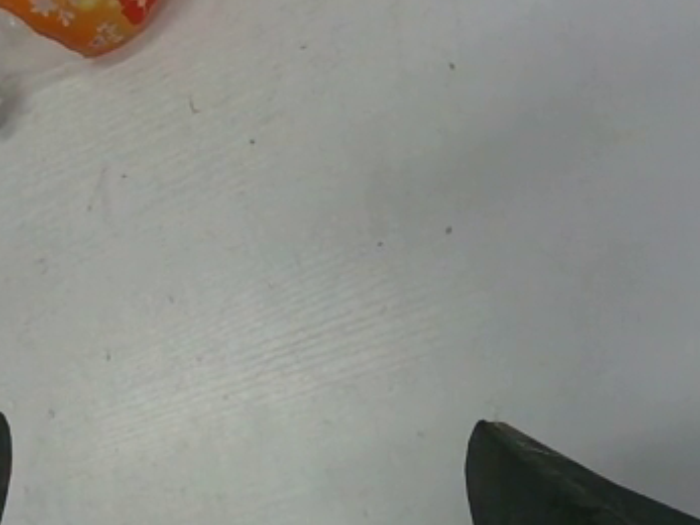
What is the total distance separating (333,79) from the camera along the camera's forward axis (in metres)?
0.345

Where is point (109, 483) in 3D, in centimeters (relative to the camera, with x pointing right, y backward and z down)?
(-10.5, -33.1, 9.6)

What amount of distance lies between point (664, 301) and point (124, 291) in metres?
0.219

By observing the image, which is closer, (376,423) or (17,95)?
(376,423)

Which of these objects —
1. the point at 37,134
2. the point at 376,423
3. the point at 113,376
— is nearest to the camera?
the point at 376,423

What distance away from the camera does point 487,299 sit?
31.9 centimetres

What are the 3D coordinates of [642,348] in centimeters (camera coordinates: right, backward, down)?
(10.8, -30.7, 3.3)

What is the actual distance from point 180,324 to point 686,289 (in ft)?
0.655

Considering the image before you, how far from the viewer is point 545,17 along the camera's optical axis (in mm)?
335

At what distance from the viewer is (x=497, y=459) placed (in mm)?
135

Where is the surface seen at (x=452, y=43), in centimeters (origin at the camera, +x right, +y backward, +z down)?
(4.1, -33.9, -8.8)

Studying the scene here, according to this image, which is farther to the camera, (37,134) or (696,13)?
(37,134)

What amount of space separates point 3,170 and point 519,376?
0.251 meters

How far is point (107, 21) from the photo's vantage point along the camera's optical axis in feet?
1.106

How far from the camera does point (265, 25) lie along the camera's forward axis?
35.5 cm

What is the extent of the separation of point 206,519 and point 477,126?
196mm

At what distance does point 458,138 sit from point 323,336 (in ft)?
0.316

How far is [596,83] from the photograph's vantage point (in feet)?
1.073

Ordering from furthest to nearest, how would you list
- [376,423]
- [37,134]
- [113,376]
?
[37,134] > [113,376] > [376,423]

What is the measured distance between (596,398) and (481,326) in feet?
0.164

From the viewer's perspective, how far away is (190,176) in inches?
13.73

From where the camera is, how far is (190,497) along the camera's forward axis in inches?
12.77
